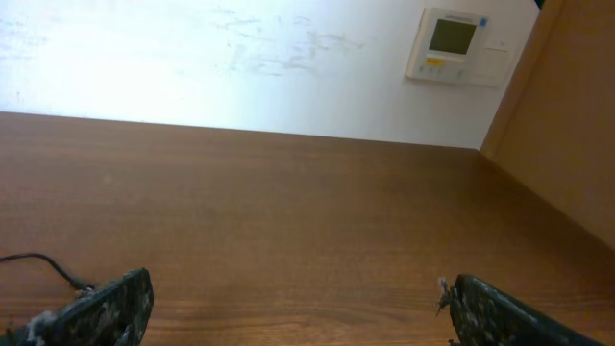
Q1. What's the depth to point 143,251? In centimeters, please.
A1. About 31.8 cm.

Q2. Which object has the greater depth, point 91,261 or point 133,206?
A2. Point 133,206.

Q3. Which sits in front relative to the camera, point 466,209 or point 242,134?
A3. Point 466,209.

Q4. What's the straight distance from point 133,206 over to point 143,251? In centimeters, please.
A4. About 8.3 cm.

Q5. How far into the scene is point 609,175, counting from the camera? In centimeters, please.
A5. About 47.3 cm.

